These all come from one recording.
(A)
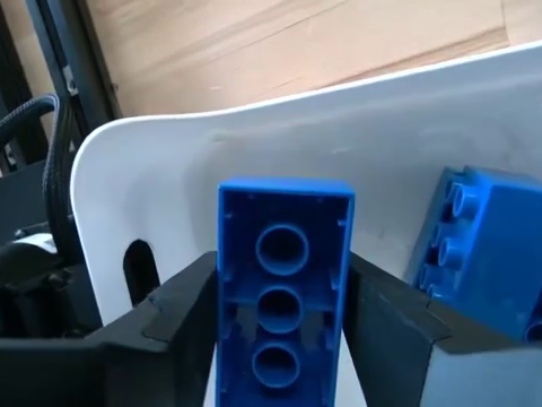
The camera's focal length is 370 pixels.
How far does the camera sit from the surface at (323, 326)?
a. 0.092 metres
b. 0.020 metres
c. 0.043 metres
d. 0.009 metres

a

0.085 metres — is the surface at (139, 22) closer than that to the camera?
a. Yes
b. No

b

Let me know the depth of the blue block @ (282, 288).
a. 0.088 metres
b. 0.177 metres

a

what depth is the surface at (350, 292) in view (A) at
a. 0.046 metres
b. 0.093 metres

b

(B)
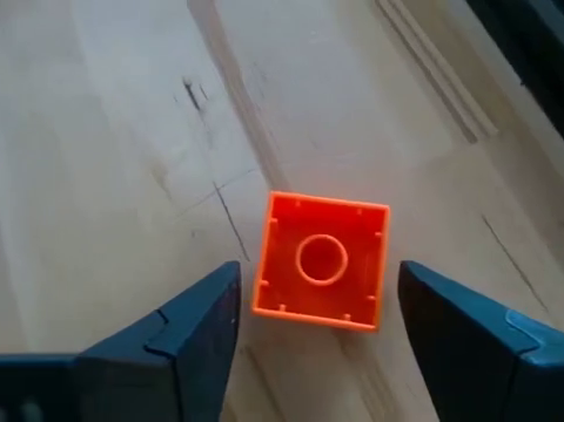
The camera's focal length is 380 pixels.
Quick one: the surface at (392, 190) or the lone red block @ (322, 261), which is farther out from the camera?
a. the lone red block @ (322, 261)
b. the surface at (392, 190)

b

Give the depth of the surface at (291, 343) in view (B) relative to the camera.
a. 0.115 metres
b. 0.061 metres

a

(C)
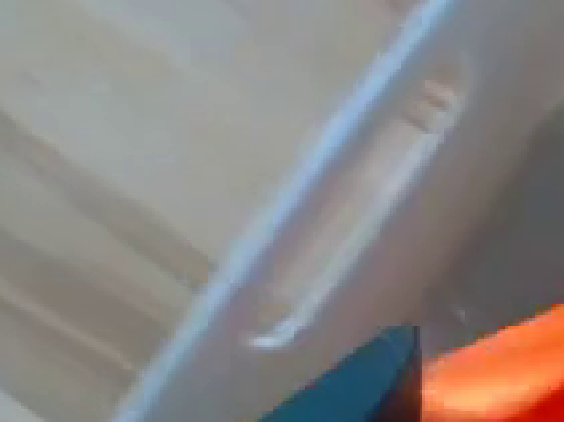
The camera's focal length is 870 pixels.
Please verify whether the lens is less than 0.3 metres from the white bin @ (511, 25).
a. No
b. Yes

b

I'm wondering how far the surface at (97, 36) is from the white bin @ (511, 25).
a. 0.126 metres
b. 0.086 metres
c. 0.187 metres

a

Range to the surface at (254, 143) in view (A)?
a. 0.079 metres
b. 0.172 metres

b

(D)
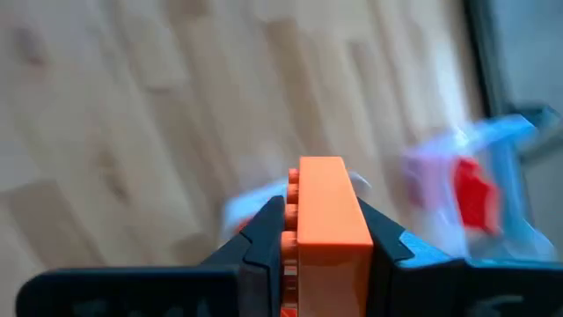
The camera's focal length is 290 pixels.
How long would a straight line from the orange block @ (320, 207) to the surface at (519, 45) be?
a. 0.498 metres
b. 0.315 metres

a

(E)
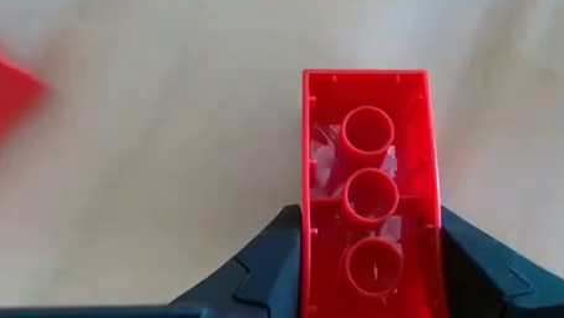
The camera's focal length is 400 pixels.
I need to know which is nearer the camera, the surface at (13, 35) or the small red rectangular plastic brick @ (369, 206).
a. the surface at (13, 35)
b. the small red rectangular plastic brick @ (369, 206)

b

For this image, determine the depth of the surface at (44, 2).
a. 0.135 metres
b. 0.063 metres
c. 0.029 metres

a

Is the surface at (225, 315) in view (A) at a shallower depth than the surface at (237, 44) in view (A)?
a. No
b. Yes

b

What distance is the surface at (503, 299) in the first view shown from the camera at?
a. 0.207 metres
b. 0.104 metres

b

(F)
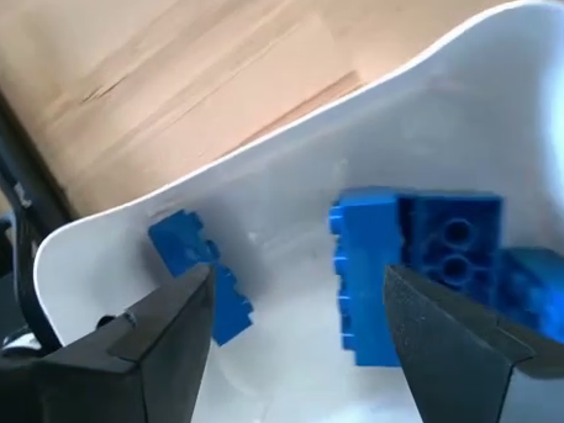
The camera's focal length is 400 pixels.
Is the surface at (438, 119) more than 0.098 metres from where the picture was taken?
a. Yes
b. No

a

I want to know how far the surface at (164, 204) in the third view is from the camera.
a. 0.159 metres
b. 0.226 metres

b

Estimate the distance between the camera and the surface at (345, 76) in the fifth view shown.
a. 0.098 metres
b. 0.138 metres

a

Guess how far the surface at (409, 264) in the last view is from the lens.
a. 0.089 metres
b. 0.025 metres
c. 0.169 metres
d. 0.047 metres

c

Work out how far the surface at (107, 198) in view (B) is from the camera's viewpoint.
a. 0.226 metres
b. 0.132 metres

b

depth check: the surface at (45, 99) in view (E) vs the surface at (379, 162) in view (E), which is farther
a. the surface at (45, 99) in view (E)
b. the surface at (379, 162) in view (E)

a

